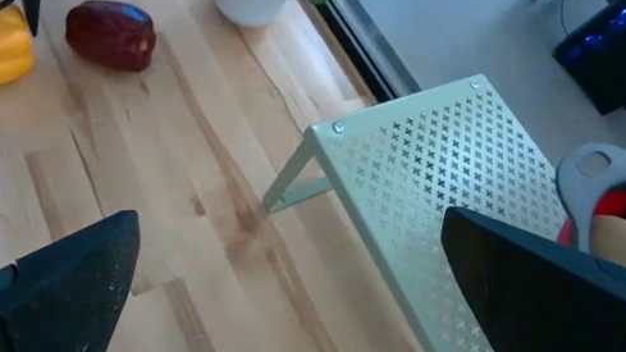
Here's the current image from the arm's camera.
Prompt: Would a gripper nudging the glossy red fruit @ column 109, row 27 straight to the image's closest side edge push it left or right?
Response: Left

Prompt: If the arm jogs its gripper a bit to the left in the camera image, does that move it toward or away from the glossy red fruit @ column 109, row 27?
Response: Toward

